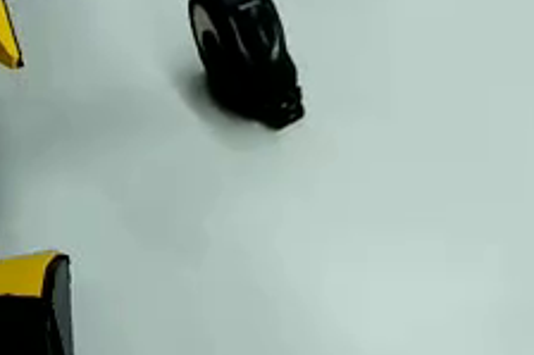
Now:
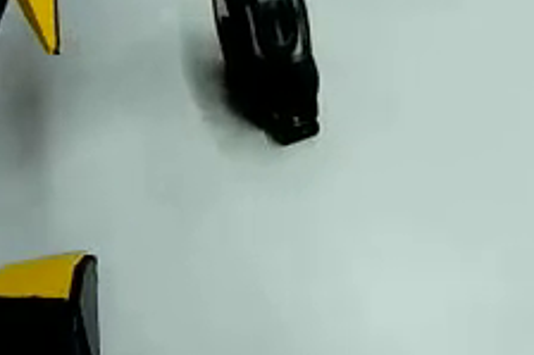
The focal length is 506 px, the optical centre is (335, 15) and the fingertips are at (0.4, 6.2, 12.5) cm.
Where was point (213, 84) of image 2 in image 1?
[201, 91]
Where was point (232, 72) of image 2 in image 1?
[215, 79]
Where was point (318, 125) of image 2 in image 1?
[303, 108]
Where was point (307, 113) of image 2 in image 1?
[293, 98]
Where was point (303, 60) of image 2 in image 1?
[281, 57]
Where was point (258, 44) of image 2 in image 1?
[245, 47]
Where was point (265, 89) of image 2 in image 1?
[250, 86]
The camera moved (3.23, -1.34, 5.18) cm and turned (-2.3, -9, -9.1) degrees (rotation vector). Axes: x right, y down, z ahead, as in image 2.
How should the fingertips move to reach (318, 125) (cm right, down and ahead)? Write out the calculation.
Same point in image 1: (303, 108)
Lens distortion: small
Corrected for the turn = (303, 108) rotated by (2.3, 9, 9.1) degrees = (370, 87)
Parallax in x = 370 - 318 = 52 px
Pixels from centre = 370 - 335 = 35 px
Depth = (focal length * move right - pixels from centre * move ahead) / parallax = (506 * 3.23 - 35 * 5.18) / 52 = (1634.38 - 181.3) / 52 = 1453.08 / 52 = 27.9 cm
Right of the camera = (x - centre x) * depth / focal length = (318 - 335) * 27.9 / 506 = -0.9 cm
Down from the camera = (y - centre y) * depth / focal length = (125 - 15) * 27.9 / 506 = 6.1 cm
Offset = (right, down, depth) - fingertips = (-0.9, 6.1, 27.9) - (0.4, 6.2, 12.5) = (-1.3, -0.1, 15.4) cm
Would closing now pinch that exact spot? no
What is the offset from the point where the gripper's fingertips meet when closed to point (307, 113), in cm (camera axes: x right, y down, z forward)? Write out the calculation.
Same point in image 1: (293, 98)
Lens distortion: small
Corrected for the turn = (293, 98) rotated by (2.3, 9, 9.1) degrees = (361, 76)
Parallax in x = 361 - 307 = 54 px
Pixels from centre = 361 - 335 = 26 px
Depth = (focal length * move right - pixels from centre * move ahead) / parallax = (506 * 3.23 - 26 * 5.18) / 54 = (1634.38 - 134.68) / 54 = 1499.7 / 54 = 27.8 cm
Right of the camera = (x - centre x) * depth / focal length = (307 - 335) * 27.8 / 506 = -1.5 cm
Down from the camera = (y - centre y) * depth / focal length = (113 - 15) * 27.8 / 506 = 5.4 cm
Offset = (right, down, depth) - fingertips = (-1.5, 5.4, 27.8) - (0.4, 6.2, 12.5) = (-1.9, -0.8, 15.3) cm
Would closing now pinch that exact spot? no
